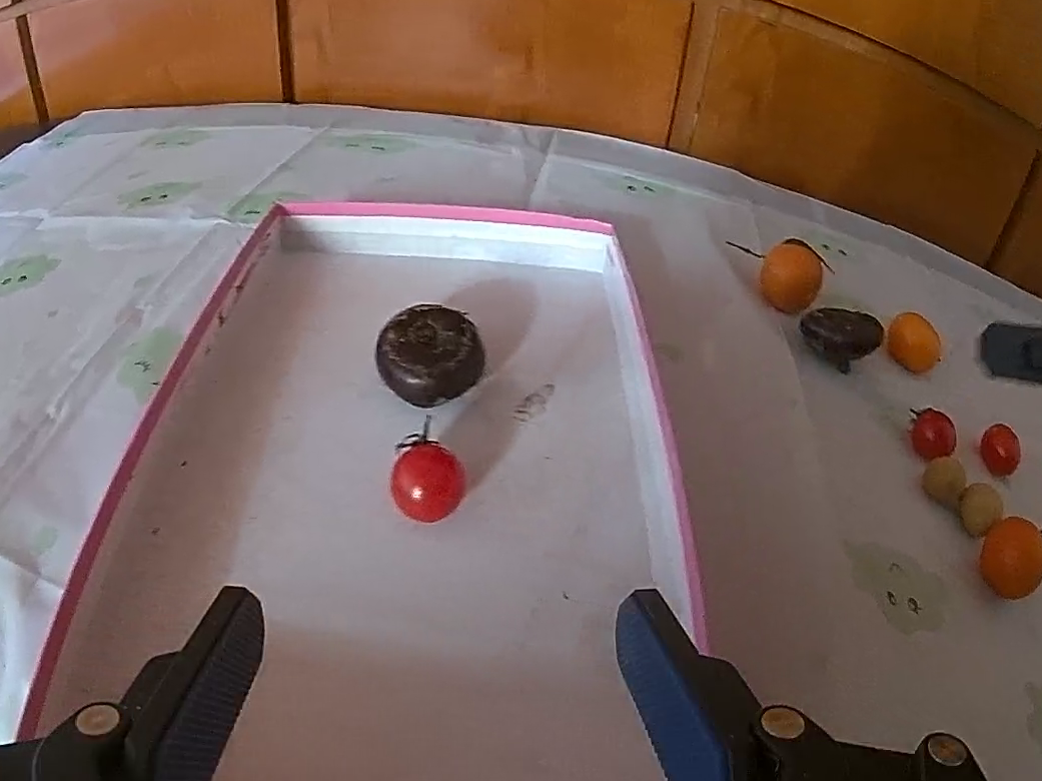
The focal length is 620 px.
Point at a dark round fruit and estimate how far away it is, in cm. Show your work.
Location: (428, 349)
Endpoints: (379, 375), (478, 332)
Size in pixels = sqrt((478 - 379)**2 + (375 - 332)**2) = 108 px
Actual size ~ 4.2 cm
Depth = focal length * actual size / size in pixels = 620 * 4.2 / 108 = 24.1 cm
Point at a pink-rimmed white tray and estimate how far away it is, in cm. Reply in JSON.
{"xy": [439, 720], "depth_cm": 16.7}
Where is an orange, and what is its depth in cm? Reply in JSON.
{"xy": [912, 340], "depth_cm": 29.1}
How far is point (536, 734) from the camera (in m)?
0.164
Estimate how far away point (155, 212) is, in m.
0.373
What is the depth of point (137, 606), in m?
0.186
